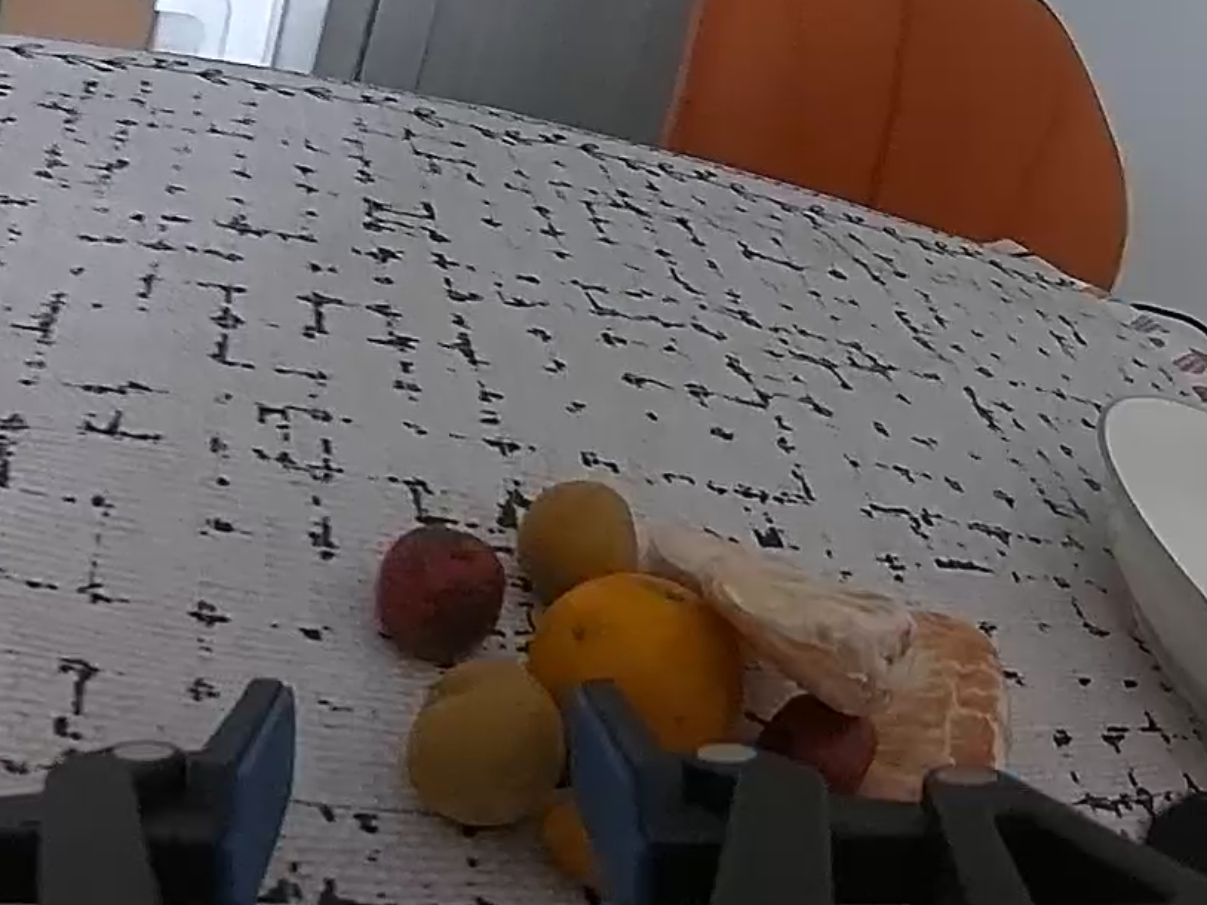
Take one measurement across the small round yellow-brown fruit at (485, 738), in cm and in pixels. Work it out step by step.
True span ≈ 2.8 cm
Edge pixels: (485, 659), (485, 827)
Span in pixels = 827 - 659 = 168 px
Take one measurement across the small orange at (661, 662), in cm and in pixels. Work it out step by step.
True span ≈ 3.7 cm
Edge pixels: (545, 611), (741, 697)
Span in pixels = sqrt((741 - 545)^2 + (697 - 611)^2) = 214 px
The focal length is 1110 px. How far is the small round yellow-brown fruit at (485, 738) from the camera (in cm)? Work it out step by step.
Depth = focal length * true span / span in pixels = 1110 * 2.8 / 168 = 18.5 cm
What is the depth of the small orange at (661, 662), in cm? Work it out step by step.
Depth = focal length * true span / span in pixels = 1110 * 3.7 / 214 = 19.2 cm
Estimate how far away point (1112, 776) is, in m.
0.224
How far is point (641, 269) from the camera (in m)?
0.378
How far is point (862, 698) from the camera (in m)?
0.167
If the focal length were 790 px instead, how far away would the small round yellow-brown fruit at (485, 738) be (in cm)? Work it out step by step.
Depth = focal length * true span / span in pixels = 790 * 2.8 / 168 = 13.2 cm
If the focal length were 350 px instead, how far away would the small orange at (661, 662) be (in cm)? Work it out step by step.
Depth = focal length * true span / span in pixels = 350 * 3.7 / 214 = 6.1 cm
